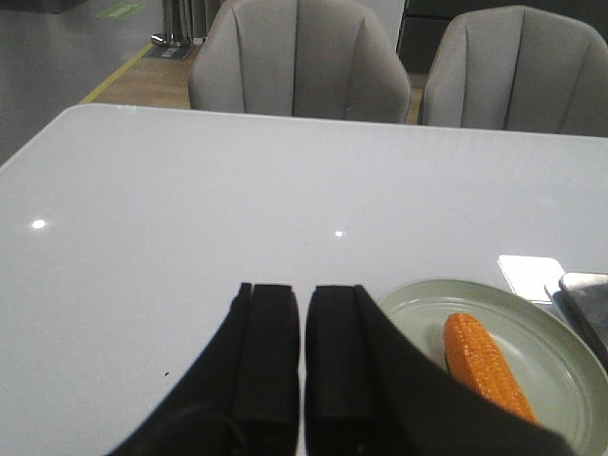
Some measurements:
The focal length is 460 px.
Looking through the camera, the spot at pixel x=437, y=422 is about 2.6 in away.
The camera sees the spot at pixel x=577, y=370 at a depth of 15.7 in.
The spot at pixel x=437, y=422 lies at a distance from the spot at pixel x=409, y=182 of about 25.2 in.
